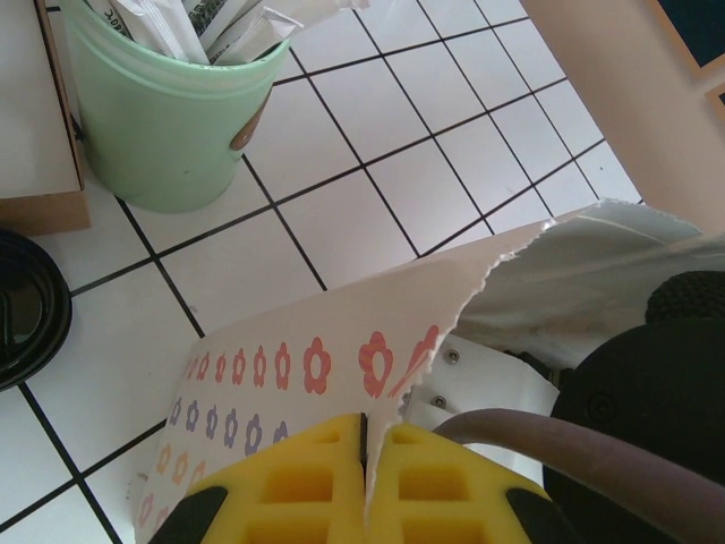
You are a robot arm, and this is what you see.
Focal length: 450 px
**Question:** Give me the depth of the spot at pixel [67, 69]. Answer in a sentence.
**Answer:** Looking through the camera, the spot at pixel [67, 69] is about 314 mm away.

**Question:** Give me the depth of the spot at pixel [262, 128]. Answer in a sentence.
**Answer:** Looking through the camera, the spot at pixel [262, 128] is about 378 mm away.

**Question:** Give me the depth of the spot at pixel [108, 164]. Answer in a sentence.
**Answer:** Looking through the camera, the spot at pixel [108, 164] is about 280 mm away.

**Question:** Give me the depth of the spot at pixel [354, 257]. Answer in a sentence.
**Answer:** Looking through the camera, the spot at pixel [354, 257] is about 382 mm away.

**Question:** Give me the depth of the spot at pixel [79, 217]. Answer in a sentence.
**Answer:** Looking through the camera, the spot at pixel [79, 217] is about 276 mm away.

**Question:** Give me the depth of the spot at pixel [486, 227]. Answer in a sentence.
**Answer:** Looking through the camera, the spot at pixel [486, 227] is about 464 mm away.

